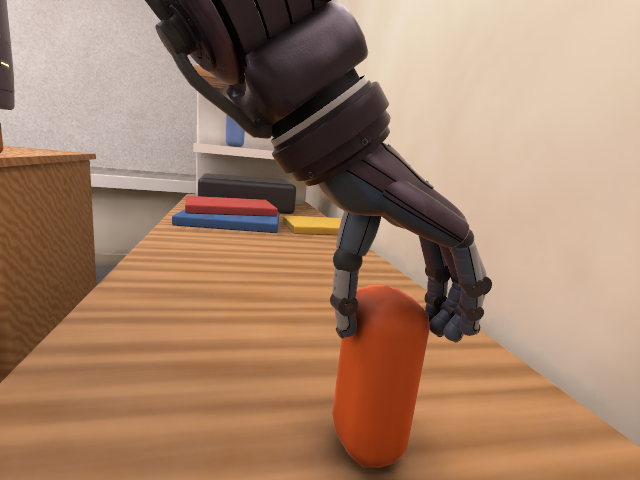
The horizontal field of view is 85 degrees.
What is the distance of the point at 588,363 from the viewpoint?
0.40 m

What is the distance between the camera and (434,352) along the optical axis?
0.42 meters

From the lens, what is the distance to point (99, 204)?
260.9 centimetres

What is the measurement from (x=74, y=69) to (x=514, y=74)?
108.88 inches

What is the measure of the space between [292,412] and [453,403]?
0.509 feet

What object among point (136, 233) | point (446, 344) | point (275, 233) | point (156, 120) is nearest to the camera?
point (446, 344)

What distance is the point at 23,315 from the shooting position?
4.446 ft

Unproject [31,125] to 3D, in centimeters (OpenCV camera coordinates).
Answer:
(-192.9, -76.6, 233.2)

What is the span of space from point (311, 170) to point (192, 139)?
268.6 centimetres

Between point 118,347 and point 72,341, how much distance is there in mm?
51

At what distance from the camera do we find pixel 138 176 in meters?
2.57

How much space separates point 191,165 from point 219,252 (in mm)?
2119

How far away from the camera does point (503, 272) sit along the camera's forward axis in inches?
20.99

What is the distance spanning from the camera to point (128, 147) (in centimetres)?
249.8

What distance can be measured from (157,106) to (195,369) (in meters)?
2.60

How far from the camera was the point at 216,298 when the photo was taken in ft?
1.68

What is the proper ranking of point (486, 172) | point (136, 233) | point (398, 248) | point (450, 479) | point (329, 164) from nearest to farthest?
1. point (329, 164)
2. point (450, 479)
3. point (486, 172)
4. point (398, 248)
5. point (136, 233)

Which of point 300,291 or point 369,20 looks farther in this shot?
point 369,20

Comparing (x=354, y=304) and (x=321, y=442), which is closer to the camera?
(x=354, y=304)

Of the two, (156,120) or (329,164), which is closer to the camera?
(329,164)

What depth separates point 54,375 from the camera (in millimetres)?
318

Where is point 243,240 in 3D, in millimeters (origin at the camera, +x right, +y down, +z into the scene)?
(-187, 1, 852)

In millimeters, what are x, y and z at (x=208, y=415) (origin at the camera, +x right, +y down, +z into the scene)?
(-92, 145, 289)
